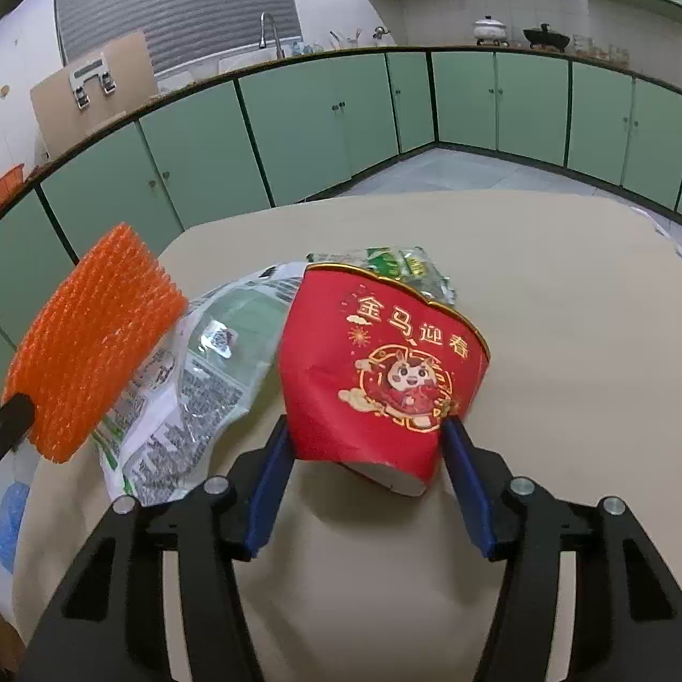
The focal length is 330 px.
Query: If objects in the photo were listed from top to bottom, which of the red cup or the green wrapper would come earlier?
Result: the green wrapper
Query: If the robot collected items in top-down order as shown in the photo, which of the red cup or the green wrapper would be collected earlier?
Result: the green wrapper
